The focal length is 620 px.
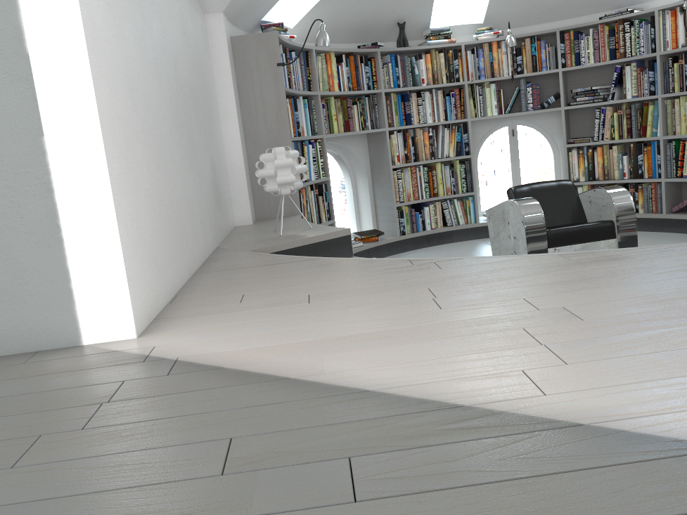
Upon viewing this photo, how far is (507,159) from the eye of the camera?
31334mm

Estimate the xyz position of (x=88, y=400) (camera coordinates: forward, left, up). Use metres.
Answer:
(1.44, 0.59, -0.33)

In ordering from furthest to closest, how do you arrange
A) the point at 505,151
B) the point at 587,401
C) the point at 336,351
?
1. the point at 505,151
2. the point at 336,351
3. the point at 587,401

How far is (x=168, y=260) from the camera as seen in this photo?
2.41m

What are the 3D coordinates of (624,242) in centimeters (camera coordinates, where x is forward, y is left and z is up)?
(436, -196, 11)

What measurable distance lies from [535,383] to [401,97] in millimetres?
5493

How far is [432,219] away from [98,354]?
5.09m

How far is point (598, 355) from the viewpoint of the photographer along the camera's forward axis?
135cm

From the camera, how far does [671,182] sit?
5859 millimetres

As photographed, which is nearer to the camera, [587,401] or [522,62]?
[587,401]

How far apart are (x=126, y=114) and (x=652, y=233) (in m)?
5.30

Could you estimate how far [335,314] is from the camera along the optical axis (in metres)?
1.91

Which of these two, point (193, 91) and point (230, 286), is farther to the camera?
point (193, 91)

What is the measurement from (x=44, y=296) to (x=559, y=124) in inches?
233

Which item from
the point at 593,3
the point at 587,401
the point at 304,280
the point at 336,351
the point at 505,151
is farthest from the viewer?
the point at 505,151

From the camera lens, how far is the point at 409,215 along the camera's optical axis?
6461mm

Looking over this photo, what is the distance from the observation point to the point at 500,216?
465 cm

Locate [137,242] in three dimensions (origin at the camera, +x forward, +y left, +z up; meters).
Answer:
(2.03, 0.67, 0.05)

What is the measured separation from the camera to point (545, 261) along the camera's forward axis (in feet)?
7.45

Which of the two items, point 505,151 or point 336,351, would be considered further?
point 505,151

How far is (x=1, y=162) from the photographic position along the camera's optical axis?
1.79 metres

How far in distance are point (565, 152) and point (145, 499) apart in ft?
20.0

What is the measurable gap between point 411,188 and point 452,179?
1.52ft
